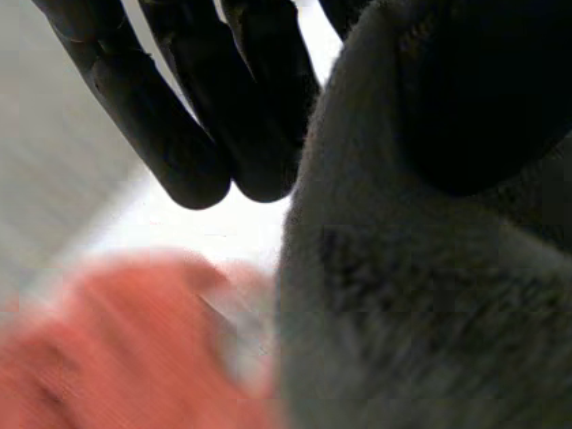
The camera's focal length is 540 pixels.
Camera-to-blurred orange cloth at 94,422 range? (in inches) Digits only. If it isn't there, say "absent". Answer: 8.8
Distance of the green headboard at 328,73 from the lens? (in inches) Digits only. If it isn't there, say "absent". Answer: absent
